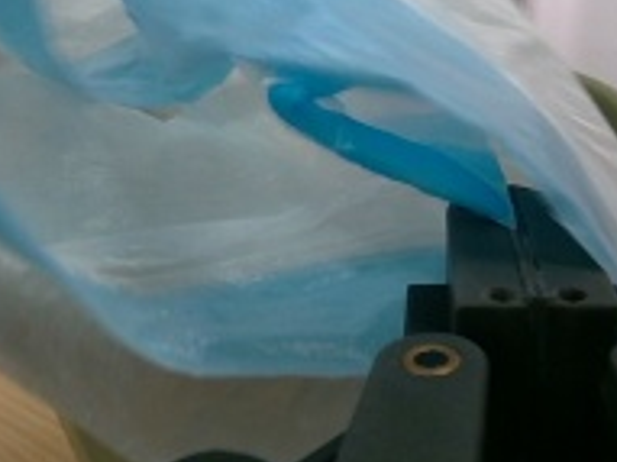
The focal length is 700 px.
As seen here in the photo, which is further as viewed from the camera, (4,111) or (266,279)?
(4,111)

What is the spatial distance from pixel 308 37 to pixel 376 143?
19mm

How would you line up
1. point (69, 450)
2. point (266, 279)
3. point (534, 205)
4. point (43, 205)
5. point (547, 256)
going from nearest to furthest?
1. point (547, 256)
2. point (534, 205)
3. point (266, 279)
4. point (43, 205)
5. point (69, 450)

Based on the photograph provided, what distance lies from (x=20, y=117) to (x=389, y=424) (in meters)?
0.135

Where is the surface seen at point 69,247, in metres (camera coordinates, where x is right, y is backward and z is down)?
(-0.048, -0.158, 0.003)

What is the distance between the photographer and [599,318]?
0.074m

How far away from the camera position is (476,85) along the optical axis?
93mm

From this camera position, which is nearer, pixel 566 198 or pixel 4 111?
pixel 566 198

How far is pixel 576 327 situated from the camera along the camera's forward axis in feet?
0.246

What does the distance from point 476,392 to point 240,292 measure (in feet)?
0.267

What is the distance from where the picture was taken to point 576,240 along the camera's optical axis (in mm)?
92

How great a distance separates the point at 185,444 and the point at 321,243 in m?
0.063

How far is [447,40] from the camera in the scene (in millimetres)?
93

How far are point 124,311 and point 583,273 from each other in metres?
0.091

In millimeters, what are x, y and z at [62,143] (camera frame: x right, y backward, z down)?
(-53, -168, -20)

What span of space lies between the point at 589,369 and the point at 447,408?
23 millimetres

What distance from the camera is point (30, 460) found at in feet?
1.313

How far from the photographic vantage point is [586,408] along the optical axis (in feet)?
0.248

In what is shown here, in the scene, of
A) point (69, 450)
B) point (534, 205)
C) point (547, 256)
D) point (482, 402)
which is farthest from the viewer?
point (69, 450)

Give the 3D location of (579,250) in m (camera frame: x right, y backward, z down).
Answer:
(0.036, -0.089, 0.003)

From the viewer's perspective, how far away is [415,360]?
7.1cm

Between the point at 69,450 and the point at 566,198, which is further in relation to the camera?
the point at 69,450

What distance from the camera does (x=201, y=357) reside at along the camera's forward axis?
0.134 meters
